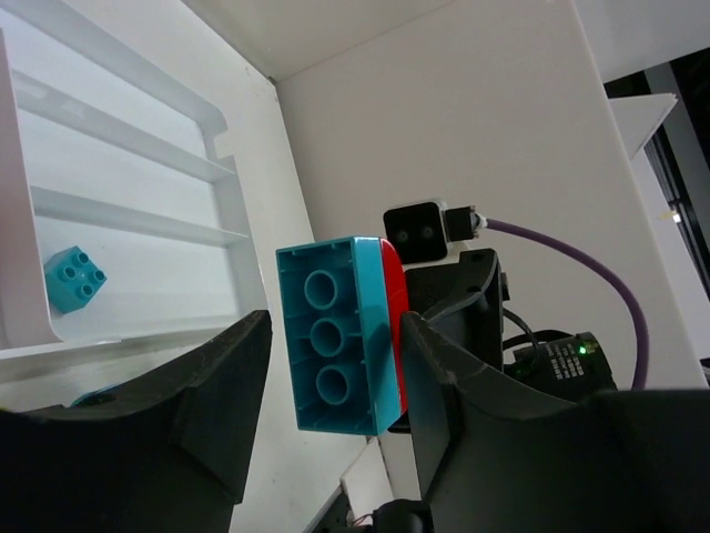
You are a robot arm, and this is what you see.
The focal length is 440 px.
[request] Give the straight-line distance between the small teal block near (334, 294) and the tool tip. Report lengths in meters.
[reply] 0.012 m.
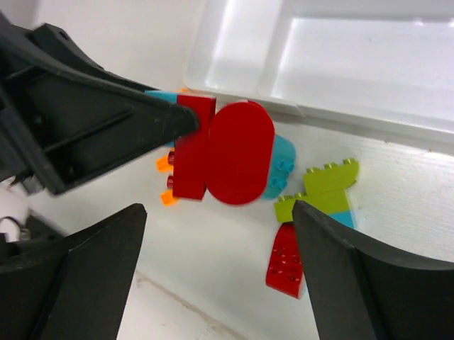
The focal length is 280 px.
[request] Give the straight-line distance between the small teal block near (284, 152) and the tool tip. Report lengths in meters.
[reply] 0.115 m.
